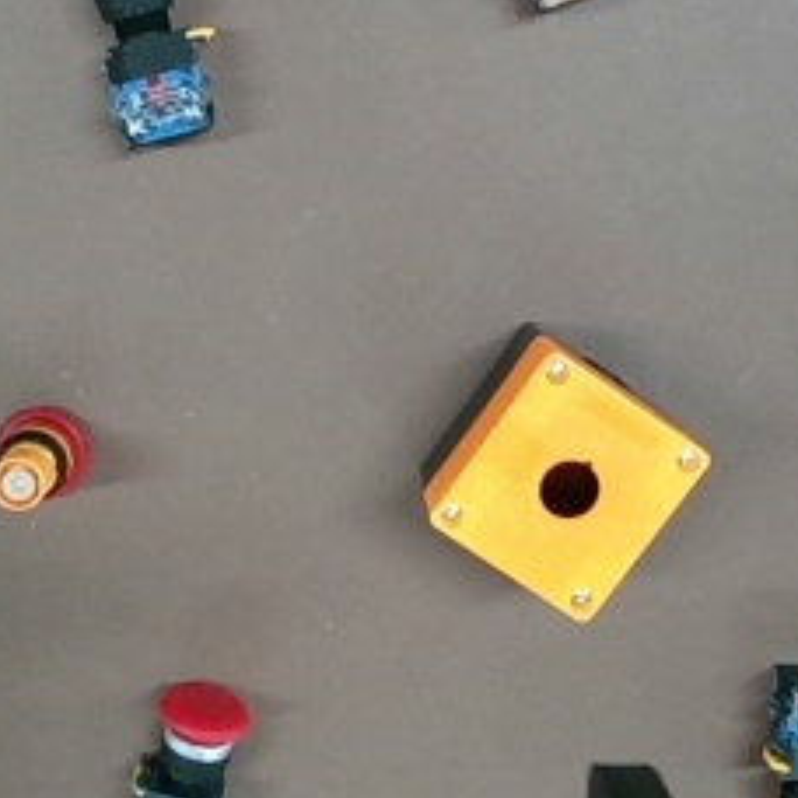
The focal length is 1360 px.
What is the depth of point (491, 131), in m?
0.52
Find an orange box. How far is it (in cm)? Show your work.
Location: (558, 474)
Endpoints: (493, 569), (622, 386)
Size in the image = sqrt((622 - 493)^2 + (569 - 386)^2) = 224 px
Actual size: about 8.1 cm
Depth = focal length * actual size / size in the image = 1360 * 8.1 / 224 = 49.2 cm
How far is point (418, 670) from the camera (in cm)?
56.8
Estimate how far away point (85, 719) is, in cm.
57.5
